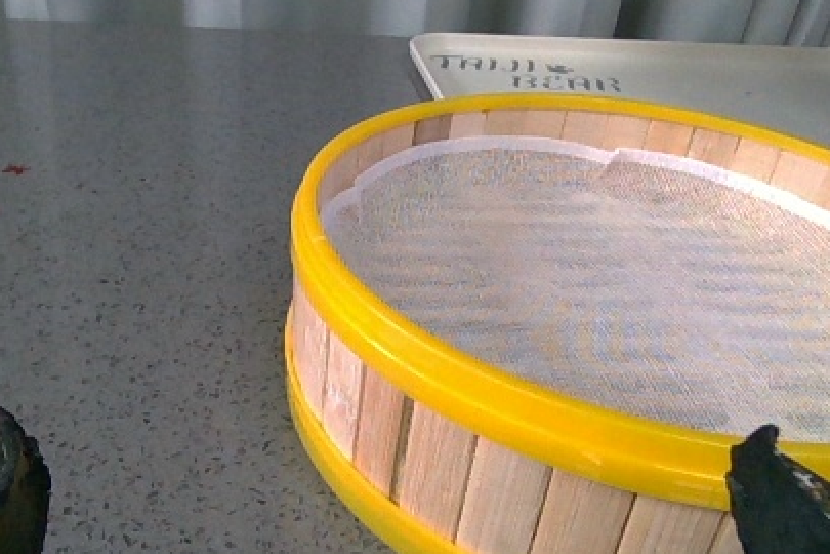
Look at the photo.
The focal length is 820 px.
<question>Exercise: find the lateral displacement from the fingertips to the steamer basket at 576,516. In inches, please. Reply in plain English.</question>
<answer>To line the gripper up with the steamer basket at 576,516, it needs to move 2.0in to the right.</answer>
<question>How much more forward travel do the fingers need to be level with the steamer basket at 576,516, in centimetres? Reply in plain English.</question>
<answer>Looking down the gripper's axis, the fingertips are behind the steamer basket at 576,516 by 5.6cm.</answer>
